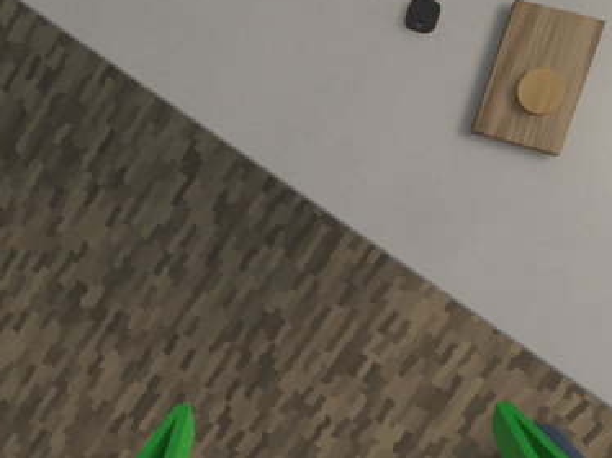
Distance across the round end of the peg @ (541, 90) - 1.1 inches
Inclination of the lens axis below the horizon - 83°
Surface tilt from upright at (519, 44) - 90°
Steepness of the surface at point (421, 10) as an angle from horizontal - 0°
